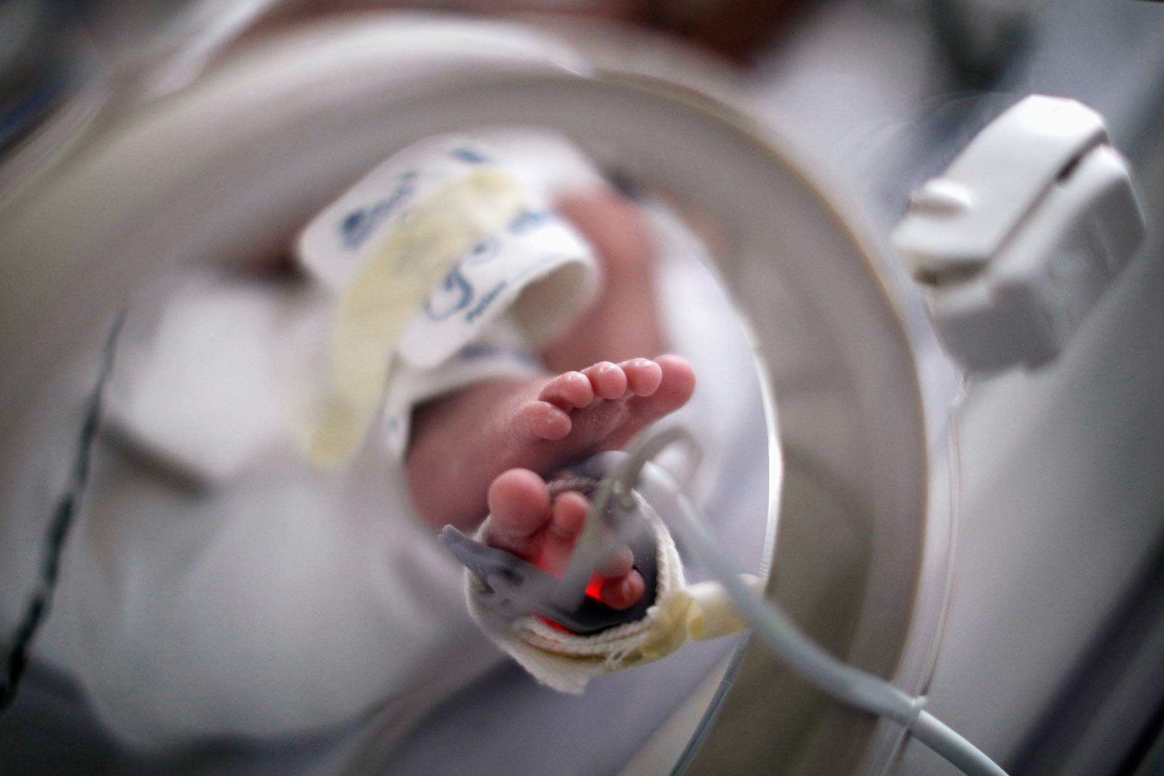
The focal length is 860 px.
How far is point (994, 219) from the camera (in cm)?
17.9
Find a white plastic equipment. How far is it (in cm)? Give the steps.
Position in the image: (1021, 234)
Opposite edges: (958, 357), (1086, 108)
Apparent size = √((1086 - 958)² + (357 - 108)²) = 280 px
True size ≈ 6.0 cm
Depth = focal length × true size / apparent size = 860 × 6.0 / 280 = 18.4 cm
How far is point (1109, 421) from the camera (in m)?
0.237
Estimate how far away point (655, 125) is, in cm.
19.0
